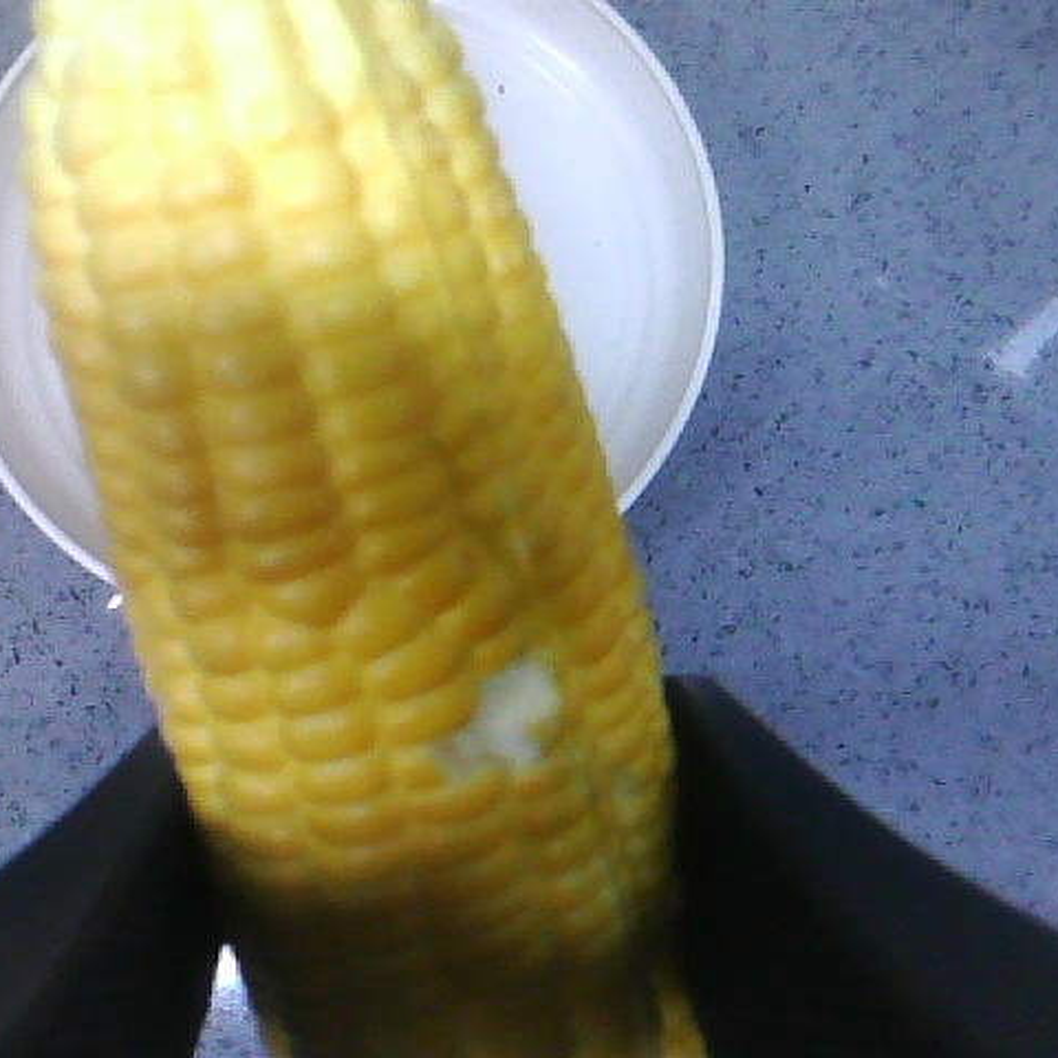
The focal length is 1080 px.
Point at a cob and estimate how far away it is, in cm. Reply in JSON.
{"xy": [369, 549], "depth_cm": 8.1}
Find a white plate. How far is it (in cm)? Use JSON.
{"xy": [605, 153], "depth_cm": 29.5}
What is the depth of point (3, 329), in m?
0.281
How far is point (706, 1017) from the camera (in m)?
0.102
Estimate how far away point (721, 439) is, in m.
0.289
